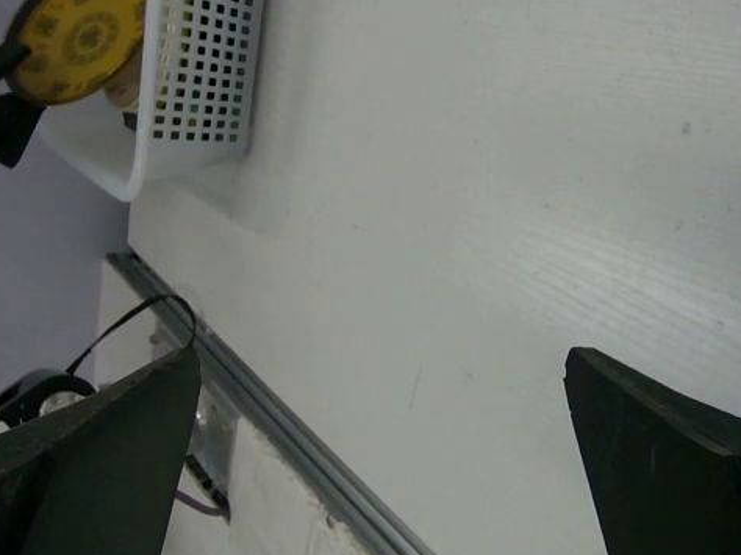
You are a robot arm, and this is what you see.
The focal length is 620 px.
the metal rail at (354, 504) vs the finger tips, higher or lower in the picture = lower
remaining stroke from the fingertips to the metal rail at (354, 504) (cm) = 7.8
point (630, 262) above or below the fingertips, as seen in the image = above
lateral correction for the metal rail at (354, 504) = left
